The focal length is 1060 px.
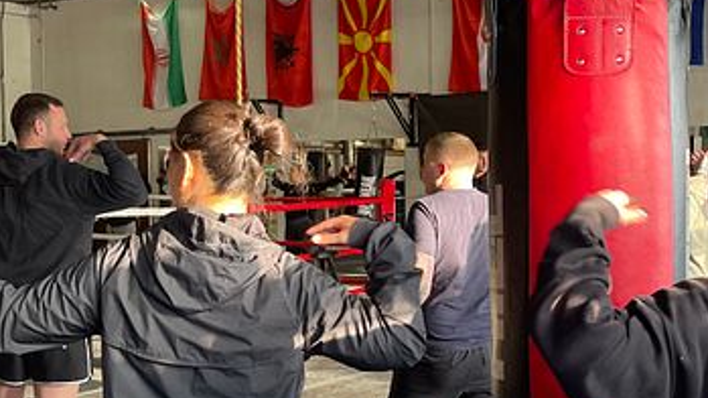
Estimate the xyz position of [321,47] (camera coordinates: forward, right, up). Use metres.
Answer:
(13.48, -0.41, 1.94)

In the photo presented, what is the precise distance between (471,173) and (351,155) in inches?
385

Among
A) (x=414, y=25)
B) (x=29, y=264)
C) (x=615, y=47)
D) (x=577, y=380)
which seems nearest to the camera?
(x=577, y=380)

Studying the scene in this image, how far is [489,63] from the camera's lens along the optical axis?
202 centimetres

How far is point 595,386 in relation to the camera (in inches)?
53.4

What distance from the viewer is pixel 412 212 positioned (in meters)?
3.57

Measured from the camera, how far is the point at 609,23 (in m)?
1.87

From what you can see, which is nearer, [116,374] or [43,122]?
[116,374]

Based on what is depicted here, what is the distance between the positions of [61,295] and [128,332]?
140 millimetres

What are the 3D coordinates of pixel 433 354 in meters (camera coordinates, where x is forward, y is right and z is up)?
(3.47, 0.26, -0.50)

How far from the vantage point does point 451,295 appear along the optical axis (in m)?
3.45

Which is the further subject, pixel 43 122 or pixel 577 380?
pixel 43 122

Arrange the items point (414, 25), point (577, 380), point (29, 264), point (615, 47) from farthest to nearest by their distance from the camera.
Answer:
point (414, 25)
point (29, 264)
point (615, 47)
point (577, 380)

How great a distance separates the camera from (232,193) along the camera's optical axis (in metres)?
1.96

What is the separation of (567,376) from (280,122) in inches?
36.4

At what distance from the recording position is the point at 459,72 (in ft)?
39.2

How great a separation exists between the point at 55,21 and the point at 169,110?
2.72 m

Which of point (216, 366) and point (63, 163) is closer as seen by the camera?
point (216, 366)

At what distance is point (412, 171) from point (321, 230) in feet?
29.2

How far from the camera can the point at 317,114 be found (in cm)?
1344

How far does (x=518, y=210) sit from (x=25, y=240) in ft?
6.84

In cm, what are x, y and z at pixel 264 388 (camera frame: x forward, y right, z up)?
(193, -16, -34)

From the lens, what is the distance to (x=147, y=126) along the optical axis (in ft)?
48.6
